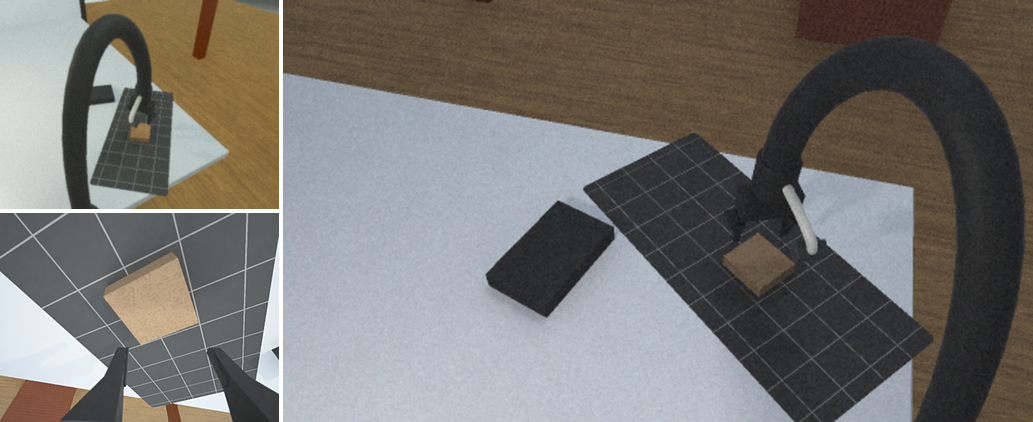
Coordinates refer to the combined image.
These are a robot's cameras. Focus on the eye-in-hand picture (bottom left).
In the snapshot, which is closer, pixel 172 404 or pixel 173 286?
pixel 173 286

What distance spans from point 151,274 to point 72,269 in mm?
76

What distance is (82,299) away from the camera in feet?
0.49

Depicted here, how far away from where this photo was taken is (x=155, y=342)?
200mm

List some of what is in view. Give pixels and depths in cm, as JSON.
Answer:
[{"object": "box", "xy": [153, 300], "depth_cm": 13.0}]

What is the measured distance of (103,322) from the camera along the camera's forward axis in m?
0.17

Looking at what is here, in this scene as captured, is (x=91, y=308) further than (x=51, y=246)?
Yes

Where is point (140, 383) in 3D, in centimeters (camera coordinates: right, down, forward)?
(0.2, 13.3, 27.3)

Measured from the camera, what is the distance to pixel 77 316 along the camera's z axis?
0.16 meters

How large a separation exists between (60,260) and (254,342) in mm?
281

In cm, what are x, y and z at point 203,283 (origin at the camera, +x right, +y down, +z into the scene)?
(6.9, -3.7, 14.6)

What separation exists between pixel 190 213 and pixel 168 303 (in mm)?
75

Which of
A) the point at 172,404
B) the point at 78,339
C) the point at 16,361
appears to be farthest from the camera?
the point at 172,404

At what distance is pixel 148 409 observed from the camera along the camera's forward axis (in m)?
2.28

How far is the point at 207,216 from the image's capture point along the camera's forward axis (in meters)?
0.11

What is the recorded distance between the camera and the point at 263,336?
0.671ft

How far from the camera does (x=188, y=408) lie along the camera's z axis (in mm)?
2336

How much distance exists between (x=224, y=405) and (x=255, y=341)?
268 millimetres
